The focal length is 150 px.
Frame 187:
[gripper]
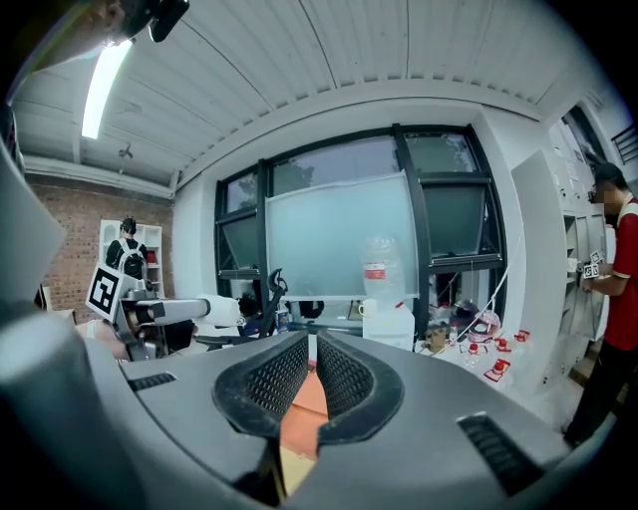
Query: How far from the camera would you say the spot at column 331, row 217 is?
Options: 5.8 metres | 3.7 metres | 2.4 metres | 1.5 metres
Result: 1.5 metres
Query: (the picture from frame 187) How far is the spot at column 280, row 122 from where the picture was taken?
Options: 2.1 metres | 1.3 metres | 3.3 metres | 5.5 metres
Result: 1.3 metres
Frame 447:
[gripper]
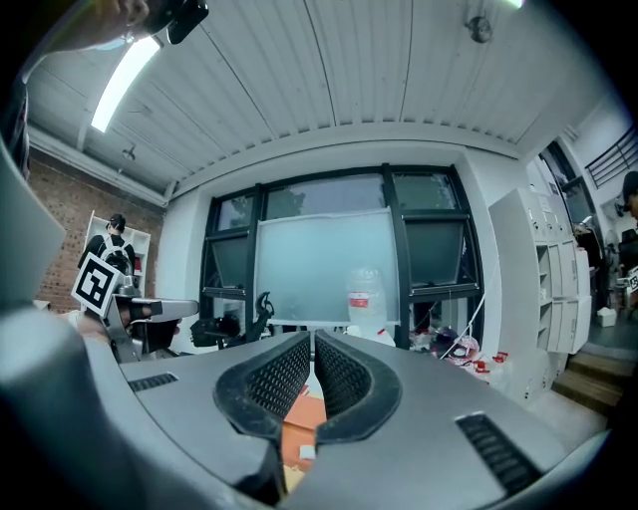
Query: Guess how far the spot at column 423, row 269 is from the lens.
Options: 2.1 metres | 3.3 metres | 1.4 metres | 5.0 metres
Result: 1.4 metres
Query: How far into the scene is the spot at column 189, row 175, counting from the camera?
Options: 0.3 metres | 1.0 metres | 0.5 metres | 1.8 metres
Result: 1.8 metres
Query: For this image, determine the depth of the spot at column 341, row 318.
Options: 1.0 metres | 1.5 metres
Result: 1.5 metres
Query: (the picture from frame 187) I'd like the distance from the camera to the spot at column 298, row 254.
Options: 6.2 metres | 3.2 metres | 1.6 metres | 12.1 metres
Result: 1.6 metres
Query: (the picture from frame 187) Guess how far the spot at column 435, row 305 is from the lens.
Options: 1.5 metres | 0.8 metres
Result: 1.5 metres
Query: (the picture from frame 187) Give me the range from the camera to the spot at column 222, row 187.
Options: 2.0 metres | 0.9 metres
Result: 2.0 metres
